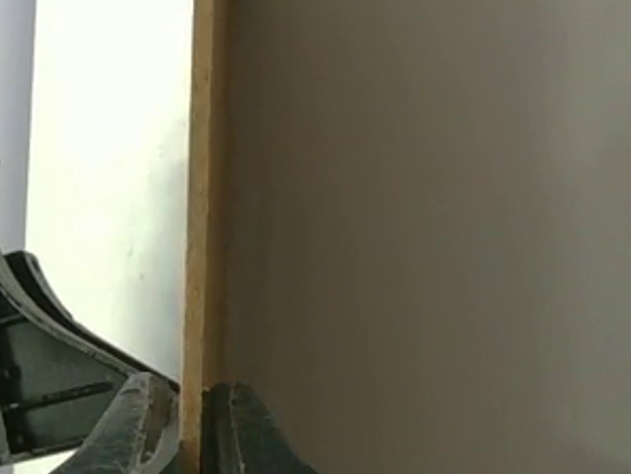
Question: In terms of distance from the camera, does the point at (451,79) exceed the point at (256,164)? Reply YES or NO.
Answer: NO.

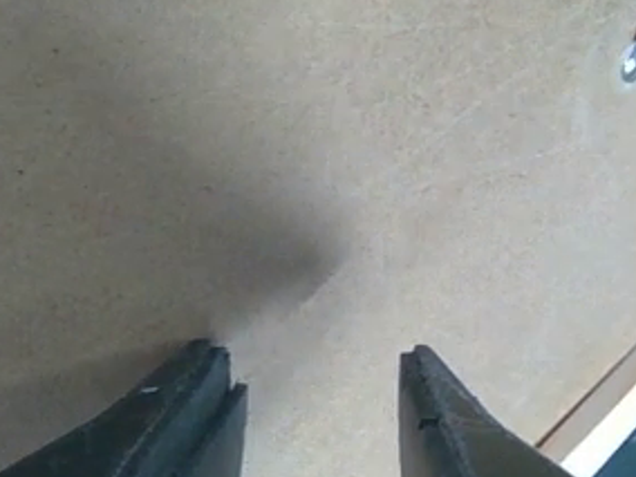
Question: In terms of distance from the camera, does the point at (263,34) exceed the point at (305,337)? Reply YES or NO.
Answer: NO.

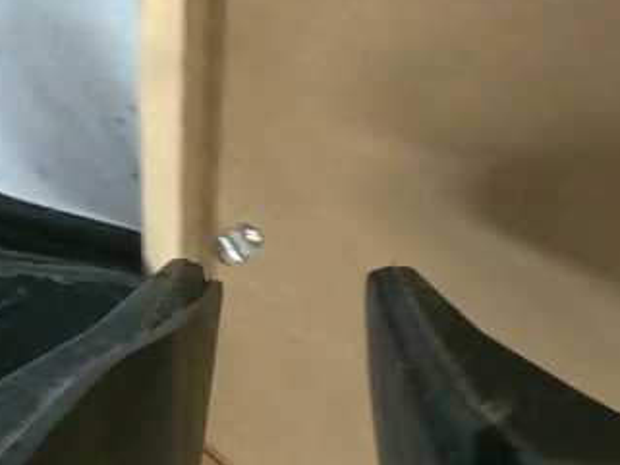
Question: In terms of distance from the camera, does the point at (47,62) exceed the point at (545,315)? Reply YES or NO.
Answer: YES.

